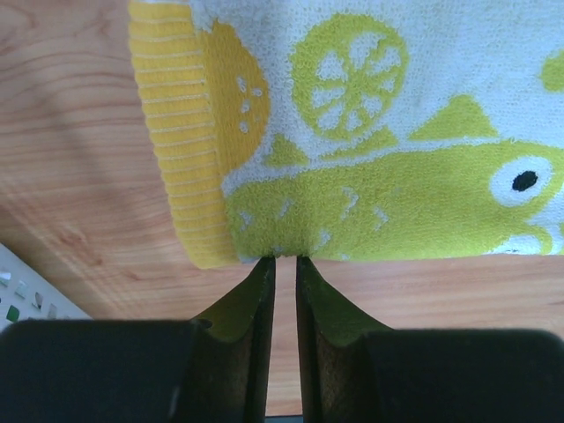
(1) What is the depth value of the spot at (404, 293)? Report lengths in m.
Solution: 0.201 meters
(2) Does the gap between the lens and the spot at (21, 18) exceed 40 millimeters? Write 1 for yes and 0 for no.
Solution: 1
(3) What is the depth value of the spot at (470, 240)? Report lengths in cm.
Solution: 13.7 centimeters
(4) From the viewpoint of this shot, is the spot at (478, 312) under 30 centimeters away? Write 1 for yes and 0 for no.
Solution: 1
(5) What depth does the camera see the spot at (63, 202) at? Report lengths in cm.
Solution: 14.8 centimeters
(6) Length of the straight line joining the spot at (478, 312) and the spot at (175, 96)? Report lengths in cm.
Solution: 21.5 centimeters
